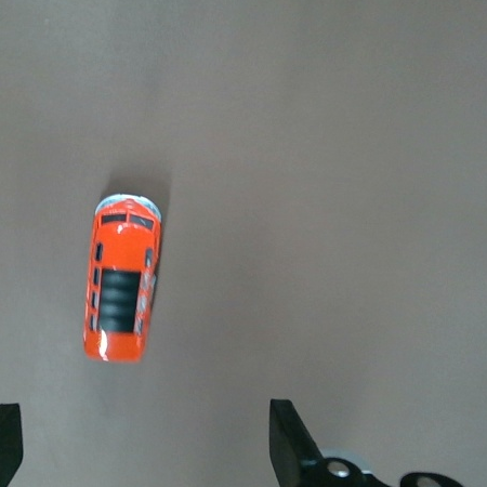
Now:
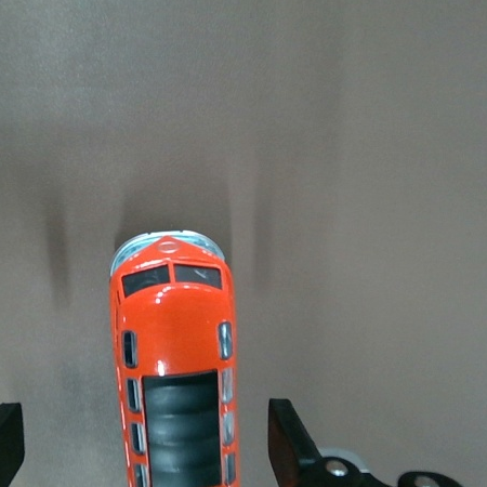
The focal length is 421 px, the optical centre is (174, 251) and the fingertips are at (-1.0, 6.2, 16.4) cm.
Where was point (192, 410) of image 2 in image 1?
[125, 289]
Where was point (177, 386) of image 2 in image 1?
[120, 275]
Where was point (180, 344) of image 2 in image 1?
[125, 255]
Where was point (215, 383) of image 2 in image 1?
[139, 278]
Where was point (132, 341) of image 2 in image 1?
[101, 248]
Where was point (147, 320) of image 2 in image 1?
[111, 240]
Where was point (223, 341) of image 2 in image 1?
[147, 258]
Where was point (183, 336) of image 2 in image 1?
[127, 251]
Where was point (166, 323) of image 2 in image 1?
[120, 243]
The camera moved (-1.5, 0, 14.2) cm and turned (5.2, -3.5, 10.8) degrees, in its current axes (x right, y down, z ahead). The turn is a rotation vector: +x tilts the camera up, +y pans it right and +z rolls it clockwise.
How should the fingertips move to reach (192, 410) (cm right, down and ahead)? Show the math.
Match in image 1: (125, 289)
Lens distortion: small
With the camera's turn undone = (125, 289) rotated by (-5.2, 3.5, -10.8) degrees = (162, 334)
Parallax in y = 334 - 410 = -76 px
Pixels from centre = 334 - 251 = 83 px
Depth = (focal length * move down - pixels from centre * move ahead) / parallax = (421 * 0 - 83 * 14.2) / (-76) = (0 - 1178.6) / (-76) = -1178.6 / (-76) = 15.5 cm
Right of the camera = (x - centre x) * depth / focal length = (192 - 174) * 15.5 / 421 = 0.7 cm
Down from the camera = (y - centre y) * depth / focal length = (410 - 251) * 15.5 / 421 = 5.9 cm
From the fingertips = (right, down, depth) - fingertips = (0.7, 5.9, 15.5) - (-1.0, 6.2, 16.4) = (1.7, -0.3, -0.9) cm
Between the fingers? yes
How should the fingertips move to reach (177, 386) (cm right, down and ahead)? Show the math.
Match in image 1: (120, 275)
Lens distortion: small
With the camera's turn undone = (120, 275) rotated by (-5.2, 3.5, -10.8) degrees = (154, 321)
Parallax in y = 321 - 386 = -65 px
Pixels from centre = 321 - 251 = 70 px
Depth = (focal length * move down - pixels from centre * move ahead) / parallax = (421 * 0 - 70 * 14.2) / (-65) = (0 - 994) / (-65) = -994 / (-65) = 15.3 cm
Right of the camera = (x - centre x) * depth / focal length = (177 - 174) * 15.3 / 421 = 0.1 cm
Down from the camera = (y - centre y) * depth / focal length = (386 - 251) * 15.3 / 421 = 4.9 cm
From the fingertips = (right, down, depth) - fingertips = (0.1, 4.9, 15.3) - (-1.0, 6.2, 16.4) = (1.1, -1.3, -1.1) cm
Between the fingers? maybe
